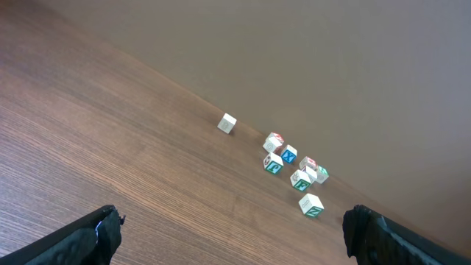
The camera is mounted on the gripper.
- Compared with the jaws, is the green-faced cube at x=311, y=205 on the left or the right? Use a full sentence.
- The lateral correction needed for the green-faced cube at x=311, y=205 is to the right.
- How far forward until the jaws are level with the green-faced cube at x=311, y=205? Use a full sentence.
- Counting only the direction the gripper points, the green-faced cube at x=311, y=205 is ahead of the jaw tips by 27.4 centimeters.
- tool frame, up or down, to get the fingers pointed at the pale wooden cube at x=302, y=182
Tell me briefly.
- Go down.
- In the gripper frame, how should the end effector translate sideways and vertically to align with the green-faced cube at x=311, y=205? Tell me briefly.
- You'd move 14.2 centimeters to the right and 24.9 centimeters down.
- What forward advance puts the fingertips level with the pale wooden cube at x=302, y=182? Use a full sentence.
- The forward offset of the pale wooden cube at x=302, y=182 from the gripper's fingertips along the gripper's pointing direction is 34.6 centimeters.
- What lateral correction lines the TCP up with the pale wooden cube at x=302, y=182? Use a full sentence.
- Laterally, the pale wooden cube at x=302, y=182 lies away from the gripper tips by 14.1 centimeters to the right.
